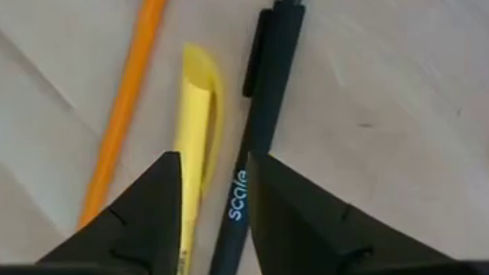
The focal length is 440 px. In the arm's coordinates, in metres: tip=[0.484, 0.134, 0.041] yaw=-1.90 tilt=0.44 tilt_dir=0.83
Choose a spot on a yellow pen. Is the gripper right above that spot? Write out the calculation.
Yellow pen: at (200, 111)
Spot straight below the gripper: (260, 135)
Gap right in the picture ~ -0.019 m
Gap up in the picture ~ 0.007 m
Picture right, in the arm's axes = (cos(yaw), sin(yaw)) = (cos(-1.90), sin(-1.90)) = (-0.323, -0.946)
Picture up, in the arm's axes = (-sin(yaw), cos(yaw)) = (0.946, -0.323)
Move = gap right * picture right + gap up * picture up = -0.019 * (-0.323, -0.946) + 0.007 * (0.946, -0.323) = (0.013, 0.016) m
Goal = tip + move = (0.484, 0.134) + (0.013, 0.016) = (0.497, 0.150) m
Distance to move = sqrt(0.013**2 + 0.016**2) = 0.021 m
Lined up (within 0.02 m)? 0.021 >= 0.02, so no
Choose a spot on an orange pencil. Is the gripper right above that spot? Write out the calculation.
Orange pencil: at (112, 138)
Spot straight below the gripper: (260, 135)
Gap right in the picture ~ -0.056 m
Gap up in the picture ~ -0.006 m
Picture right, in the arm's axes = (cos(yaw), sin(yaw)) = (cos(-1.90), sin(-1.90)) = (-0.323, -0.946)
Picture up, in the arm's axes = (-sin(yaw), cos(yaw)) = (0.946, -0.323)
Move = gap right * picture right + gap up * picture up = -0.056 * (-0.323, -0.946) + (-0.006) * (0.946, -0.323) = (0.012, 0.055) m
Goal = tip + move = (0.484, 0.134) + (0.012, 0.055) = (0.496, 0.189) m
Distance to move = sqrt(0.012**2 + 0.055**2) = 0.056 m
Lined up (within 0.02 m)? 0.056 >= 0.02, so no
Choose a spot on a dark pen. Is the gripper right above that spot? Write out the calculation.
Dark pen: at (280, 20)
Spot straight below the gripper: (260, 135)
Gap right in the picture ~ 0.005 m
Gap up in the picture ~ 0.038 m
Picture right, in the arm's axes = (cos(yaw), sin(yaw)) = (cos(-1.90), sin(-1.90)) = (-0.323, -0.946)
Picture up, in the arm's axes = (-sin(yaw), cos(yaw)) = (0.946, -0.323)
Move = gap right * picture right + gap up * picture up = 0.005 * (-0.323, -0.946) + 0.038 * (0.946, -0.323) = (0.034, -0.017) m
Goal = tip + move = (0.484, 0.134) + (0.034, -0.017) = (0.518, 0.117) m
Distance to move = sqrt(0.034**2 + (-0.017)**2) = 0.038 m
Lined up (within 0.02 m)? 0.038 >= 0.02, so no
